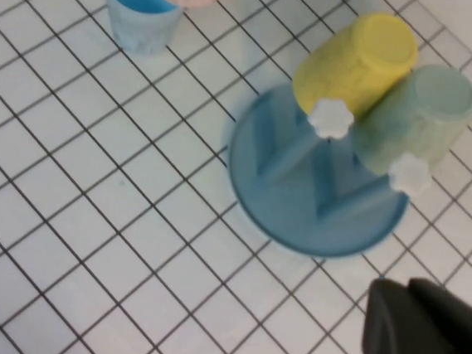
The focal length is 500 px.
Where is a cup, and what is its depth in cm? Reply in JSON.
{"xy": [144, 21], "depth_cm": 43.2}
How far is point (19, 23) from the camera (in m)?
0.49
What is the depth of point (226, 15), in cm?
53.3
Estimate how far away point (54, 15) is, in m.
0.50
